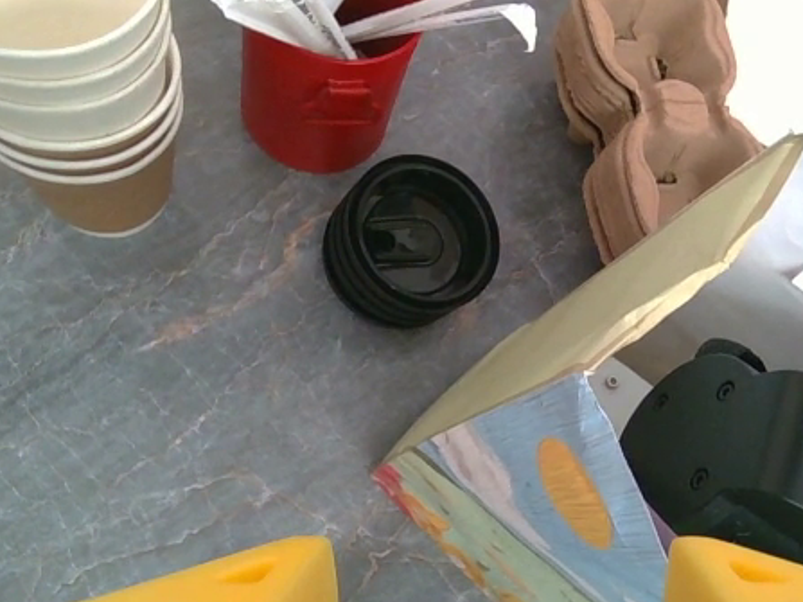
[request] Planning a pinch grasp on the black lid at 414,232: how wide is it in cm? A rough figure will do. Tell me briefly.
[reply] Just about 10 centimetres.
[request] What's the depth to the black lid at 414,232 in cm? A rough figure will do. Tell me briefly.
[reply] It's roughly 40 centimetres from the lens.
